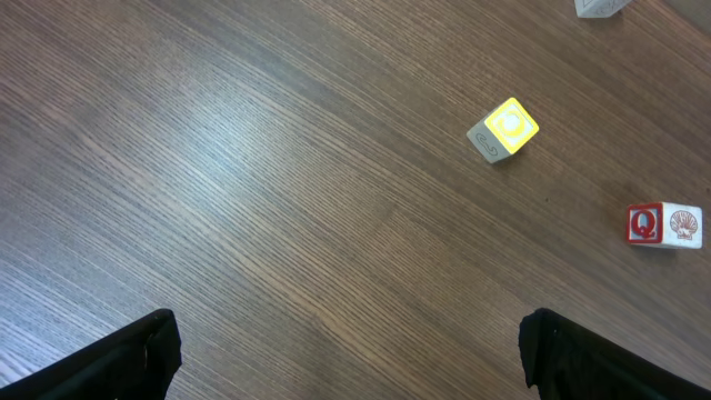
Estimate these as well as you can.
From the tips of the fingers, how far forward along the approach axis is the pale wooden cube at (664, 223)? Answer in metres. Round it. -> Estimated 0.15 metres.
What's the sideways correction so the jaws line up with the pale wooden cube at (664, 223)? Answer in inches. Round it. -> 8 inches to the right, roughly.
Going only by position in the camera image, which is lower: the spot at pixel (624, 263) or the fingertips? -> The fingertips are lower in the camera image.
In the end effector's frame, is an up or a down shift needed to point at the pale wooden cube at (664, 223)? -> Shift down.
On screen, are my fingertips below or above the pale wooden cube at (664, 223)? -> The fingertips appear below the pale wooden cube at (664, 223) in the image.
